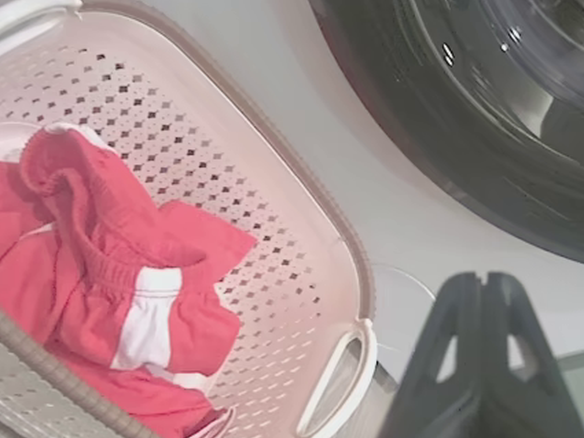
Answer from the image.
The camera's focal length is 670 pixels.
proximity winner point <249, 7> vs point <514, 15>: Point <514, 15>.
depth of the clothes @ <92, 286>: 47.3 cm.
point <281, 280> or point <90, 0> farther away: Point <281, 280>.
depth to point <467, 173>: 47.7 cm.
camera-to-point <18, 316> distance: 47.9 cm.
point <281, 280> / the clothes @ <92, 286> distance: 17.6 cm.
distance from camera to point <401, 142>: 49.0 cm.
